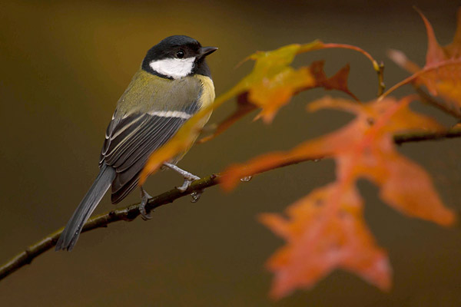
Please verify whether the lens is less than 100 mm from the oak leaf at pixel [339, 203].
no
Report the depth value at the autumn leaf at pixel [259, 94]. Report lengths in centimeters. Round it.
37
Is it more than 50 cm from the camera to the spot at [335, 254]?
no
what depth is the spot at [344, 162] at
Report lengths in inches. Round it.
13
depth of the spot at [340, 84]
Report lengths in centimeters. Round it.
38
